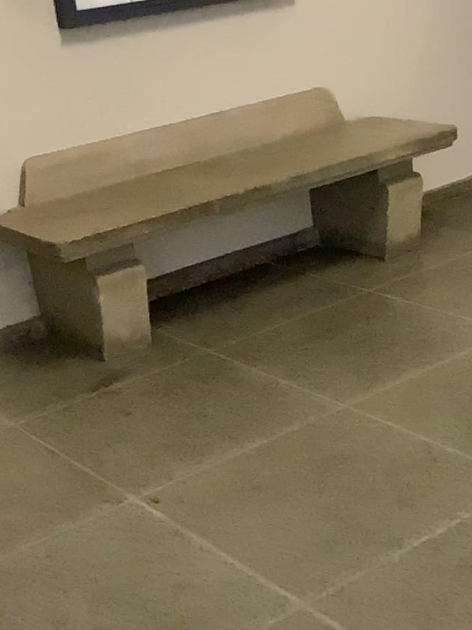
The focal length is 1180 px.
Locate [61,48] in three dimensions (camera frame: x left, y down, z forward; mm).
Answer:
(577, -881, 4009)

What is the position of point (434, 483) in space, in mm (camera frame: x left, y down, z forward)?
(-471, 401, 2772)

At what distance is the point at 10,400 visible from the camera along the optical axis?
3.61 m

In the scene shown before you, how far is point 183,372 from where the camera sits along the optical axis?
3646mm

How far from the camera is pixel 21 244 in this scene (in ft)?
12.8

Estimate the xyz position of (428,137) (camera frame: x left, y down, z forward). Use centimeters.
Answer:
(-71, -65, 434)

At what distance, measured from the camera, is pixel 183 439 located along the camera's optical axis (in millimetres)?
3192

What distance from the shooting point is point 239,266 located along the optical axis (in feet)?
14.7

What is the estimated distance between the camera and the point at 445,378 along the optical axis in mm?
3341

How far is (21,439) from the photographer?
3.33m

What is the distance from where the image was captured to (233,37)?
4402mm

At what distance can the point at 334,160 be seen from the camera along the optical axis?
4164 millimetres
